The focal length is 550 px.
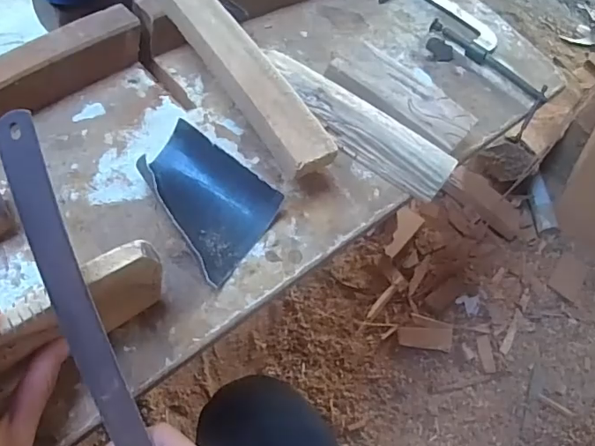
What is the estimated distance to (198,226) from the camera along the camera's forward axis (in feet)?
1.198

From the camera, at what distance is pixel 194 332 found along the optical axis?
0.326m

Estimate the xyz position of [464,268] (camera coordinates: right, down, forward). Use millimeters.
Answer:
(413, 104, 1295)

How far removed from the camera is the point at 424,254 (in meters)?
1.305

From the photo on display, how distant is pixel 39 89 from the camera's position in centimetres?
37.3

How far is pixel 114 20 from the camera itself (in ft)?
1.299

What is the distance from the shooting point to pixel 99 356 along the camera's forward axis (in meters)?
0.243

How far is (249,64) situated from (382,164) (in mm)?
127

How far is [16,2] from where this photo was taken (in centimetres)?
45.9

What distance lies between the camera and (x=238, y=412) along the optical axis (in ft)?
1.586

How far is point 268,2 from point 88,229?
0.278 m

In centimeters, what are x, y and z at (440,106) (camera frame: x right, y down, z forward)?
(12.0, -10.2, 44.4)

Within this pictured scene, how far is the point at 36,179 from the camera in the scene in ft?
0.732

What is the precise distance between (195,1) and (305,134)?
151 millimetres

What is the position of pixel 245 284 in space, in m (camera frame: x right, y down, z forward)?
(-0.034, 0.040, 0.353)
